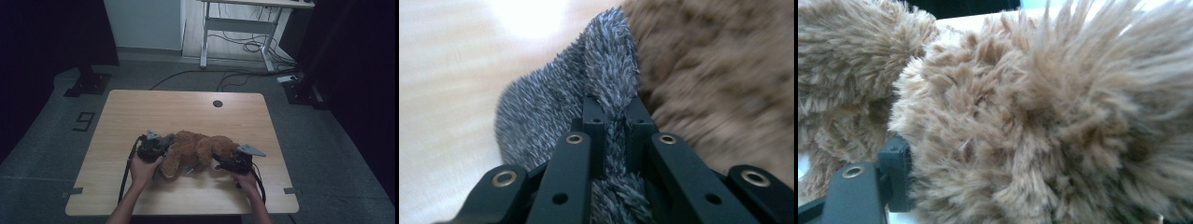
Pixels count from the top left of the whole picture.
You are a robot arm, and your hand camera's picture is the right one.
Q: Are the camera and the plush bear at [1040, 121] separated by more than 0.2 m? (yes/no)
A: no
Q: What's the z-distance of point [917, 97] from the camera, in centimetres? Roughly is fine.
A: 8 cm
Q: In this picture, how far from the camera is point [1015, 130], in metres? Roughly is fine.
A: 0.06 m
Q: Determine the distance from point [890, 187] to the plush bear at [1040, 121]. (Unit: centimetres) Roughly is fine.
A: 6 cm
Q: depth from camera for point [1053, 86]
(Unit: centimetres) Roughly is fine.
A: 6 cm
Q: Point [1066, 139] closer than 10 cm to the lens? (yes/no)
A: yes
